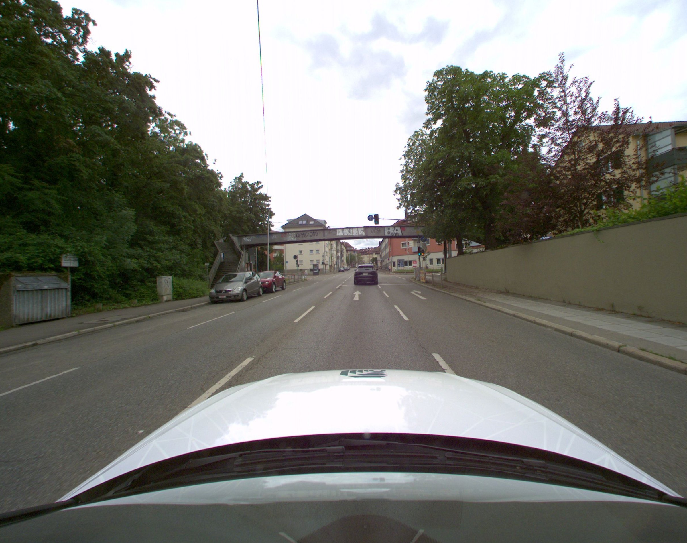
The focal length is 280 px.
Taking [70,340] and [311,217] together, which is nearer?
[70,340]

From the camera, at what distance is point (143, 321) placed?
10415mm

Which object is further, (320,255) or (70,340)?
(320,255)

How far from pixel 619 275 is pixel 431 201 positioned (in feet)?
35.8

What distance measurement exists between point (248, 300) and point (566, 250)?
14259 millimetres

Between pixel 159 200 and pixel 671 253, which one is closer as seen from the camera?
pixel 671 253

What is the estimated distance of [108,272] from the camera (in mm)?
12949

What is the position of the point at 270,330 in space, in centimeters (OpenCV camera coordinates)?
(-179, 143, 706)

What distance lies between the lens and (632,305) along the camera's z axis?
642 cm

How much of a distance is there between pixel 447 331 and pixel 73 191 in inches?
725

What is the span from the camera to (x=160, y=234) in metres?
17.4

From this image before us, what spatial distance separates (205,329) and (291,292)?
10936mm

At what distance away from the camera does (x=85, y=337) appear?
8.14 metres

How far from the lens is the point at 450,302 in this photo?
434 inches

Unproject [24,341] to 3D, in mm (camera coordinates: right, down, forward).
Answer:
(-7844, 1693, 7391)

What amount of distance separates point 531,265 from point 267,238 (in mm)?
28561

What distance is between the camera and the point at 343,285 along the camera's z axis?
75.6 feet

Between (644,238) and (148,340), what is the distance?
39.1 feet

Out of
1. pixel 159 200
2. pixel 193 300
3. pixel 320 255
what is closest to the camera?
pixel 193 300

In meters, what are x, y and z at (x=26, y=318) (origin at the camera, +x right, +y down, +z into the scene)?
(-10.08, 1.47, 9.54)

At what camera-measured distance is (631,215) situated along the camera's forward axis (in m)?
6.28

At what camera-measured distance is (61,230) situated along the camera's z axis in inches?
507

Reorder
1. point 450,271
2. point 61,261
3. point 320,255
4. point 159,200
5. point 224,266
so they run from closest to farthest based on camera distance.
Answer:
point 61,261
point 159,200
point 450,271
point 224,266
point 320,255
